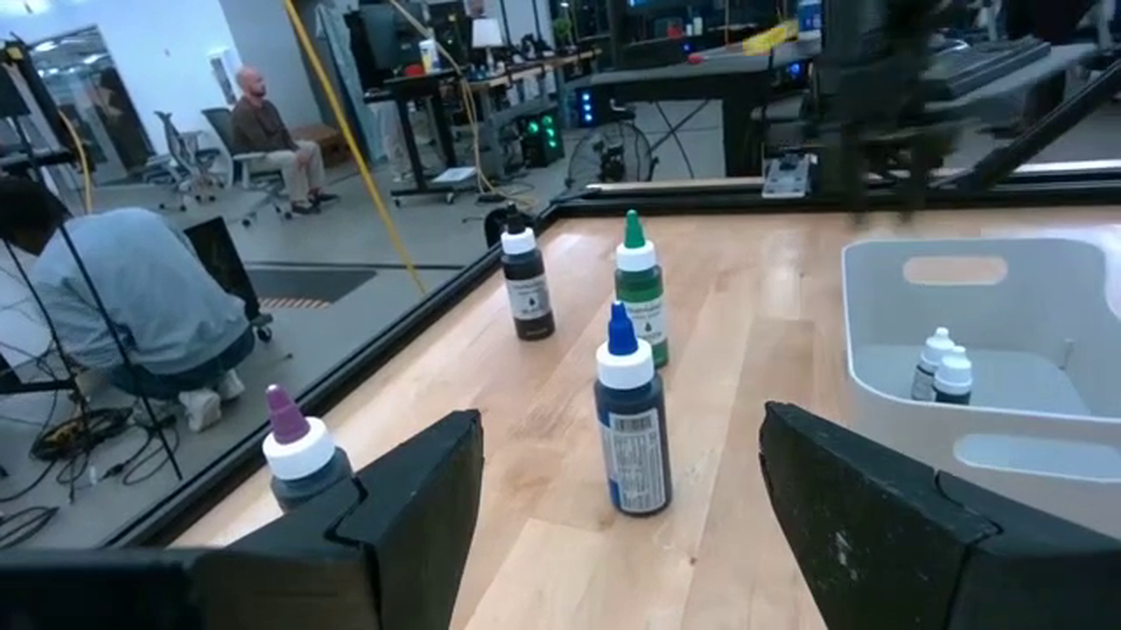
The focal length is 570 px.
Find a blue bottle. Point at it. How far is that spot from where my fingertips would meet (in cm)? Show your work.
Where the fingertips would meet: pixel (617, 420), depth: about 11.0 cm
Blue bottle: pixel (626, 420), depth: about 27.7 cm
Forward = object depth - fingertip depth = 27.7 - 11.0 = 16.7 cm
Right of the fingertips: about 2.0 cm
Down from the fingertips: about 3.0 cm
Straight-line distance = sqrt(forward^2 + right^2 + down^2) = sqrt(16.7^2 + 2.0^2 + 3.0^2) = 17.1 cm
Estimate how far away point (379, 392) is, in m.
0.46
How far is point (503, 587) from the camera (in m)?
0.28
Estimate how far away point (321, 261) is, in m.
3.53
